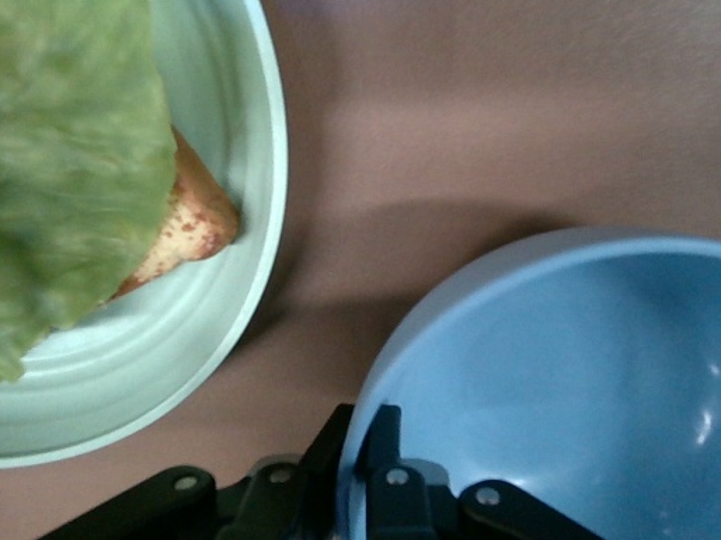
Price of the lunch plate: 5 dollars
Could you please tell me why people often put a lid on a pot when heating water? A lid keeps the heat in, so the water boils sooner and uses less energy.
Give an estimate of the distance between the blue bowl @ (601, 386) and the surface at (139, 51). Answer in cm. Approximately 16.5cm.
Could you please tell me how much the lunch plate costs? 5 dollars
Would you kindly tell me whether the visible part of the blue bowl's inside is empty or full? It looks empty
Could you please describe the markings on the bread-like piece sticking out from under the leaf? Reddish-brown toasted speckles
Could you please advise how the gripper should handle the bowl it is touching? Pinch the rim gently but firmly, and keep the bowl level as you lift it.
